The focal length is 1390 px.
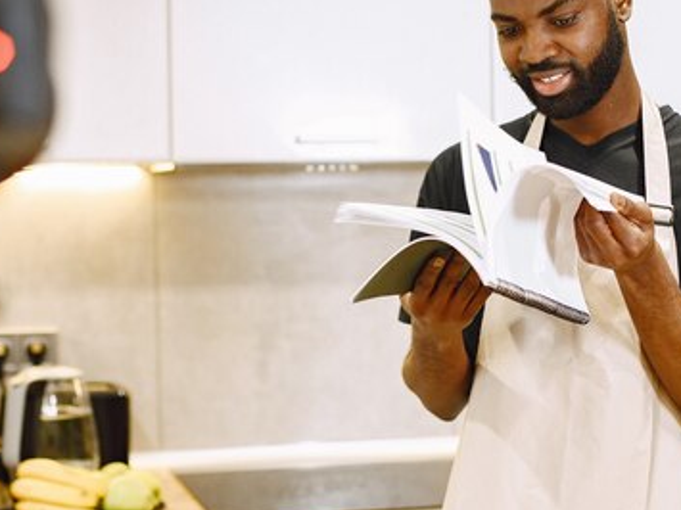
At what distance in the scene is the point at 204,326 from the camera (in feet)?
9.24

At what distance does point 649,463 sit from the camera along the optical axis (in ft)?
5.06

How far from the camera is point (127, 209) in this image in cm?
277

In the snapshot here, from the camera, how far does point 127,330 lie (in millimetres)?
2779

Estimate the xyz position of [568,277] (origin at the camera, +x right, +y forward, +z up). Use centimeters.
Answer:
(25, 151, -2)

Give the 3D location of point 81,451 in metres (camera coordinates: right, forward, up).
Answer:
(-0.45, 2.43, -0.34)

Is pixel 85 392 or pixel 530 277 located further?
pixel 85 392

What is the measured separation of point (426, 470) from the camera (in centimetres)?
263

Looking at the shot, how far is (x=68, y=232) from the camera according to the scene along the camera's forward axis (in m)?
2.75

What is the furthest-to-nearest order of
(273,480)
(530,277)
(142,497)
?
(273,480), (142,497), (530,277)

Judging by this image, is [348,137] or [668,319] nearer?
[668,319]

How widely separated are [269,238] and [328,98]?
0.43 metres

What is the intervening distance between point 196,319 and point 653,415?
1418 millimetres

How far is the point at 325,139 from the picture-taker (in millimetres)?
2506

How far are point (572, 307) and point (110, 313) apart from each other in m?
1.49

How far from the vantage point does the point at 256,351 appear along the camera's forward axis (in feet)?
9.34

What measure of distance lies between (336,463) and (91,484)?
2.34ft

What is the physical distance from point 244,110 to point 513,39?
102 cm

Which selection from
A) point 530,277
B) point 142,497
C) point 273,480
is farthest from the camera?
point 273,480

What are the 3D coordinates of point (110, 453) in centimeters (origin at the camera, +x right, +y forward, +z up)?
(-42, 252, -36)

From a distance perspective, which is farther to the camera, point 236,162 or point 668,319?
point 236,162

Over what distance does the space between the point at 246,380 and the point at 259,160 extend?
56 centimetres

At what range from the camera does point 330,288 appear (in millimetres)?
2872
